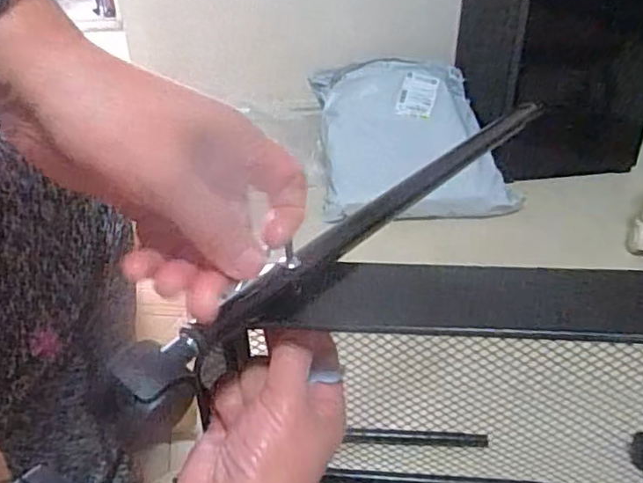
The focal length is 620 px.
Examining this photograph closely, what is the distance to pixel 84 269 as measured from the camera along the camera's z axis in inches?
15.25

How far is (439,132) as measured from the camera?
1.320 m

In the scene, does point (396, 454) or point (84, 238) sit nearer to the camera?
point (84, 238)

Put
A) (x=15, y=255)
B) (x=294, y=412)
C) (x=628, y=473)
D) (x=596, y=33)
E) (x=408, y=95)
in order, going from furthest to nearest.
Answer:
(x=596, y=33) > (x=408, y=95) > (x=628, y=473) > (x=15, y=255) > (x=294, y=412)

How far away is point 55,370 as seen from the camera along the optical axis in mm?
396

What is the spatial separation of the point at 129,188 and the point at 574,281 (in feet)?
0.712

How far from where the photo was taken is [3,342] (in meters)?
0.352

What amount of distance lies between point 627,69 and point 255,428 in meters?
1.661

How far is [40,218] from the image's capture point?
1.186 feet

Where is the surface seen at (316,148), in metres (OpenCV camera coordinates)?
(-0.012, -0.211, 1.394)

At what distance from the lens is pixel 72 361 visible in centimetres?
40.4

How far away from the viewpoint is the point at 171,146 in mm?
225

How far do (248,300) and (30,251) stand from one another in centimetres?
16.2

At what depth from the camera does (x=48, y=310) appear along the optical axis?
0.368 meters

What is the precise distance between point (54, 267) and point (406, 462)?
1.595ft

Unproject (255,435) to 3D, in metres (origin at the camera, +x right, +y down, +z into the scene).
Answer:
(-0.029, 0.083, 0.265)

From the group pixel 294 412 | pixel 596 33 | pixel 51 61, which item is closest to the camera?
pixel 51 61

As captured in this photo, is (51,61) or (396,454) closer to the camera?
(51,61)

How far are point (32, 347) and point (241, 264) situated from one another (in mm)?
191

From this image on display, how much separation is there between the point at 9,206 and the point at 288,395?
0.205 m

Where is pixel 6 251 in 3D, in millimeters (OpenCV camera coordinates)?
(-181, 6, 351)

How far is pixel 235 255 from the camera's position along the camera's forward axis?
0.805 feet

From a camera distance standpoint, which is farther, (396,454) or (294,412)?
(396,454)
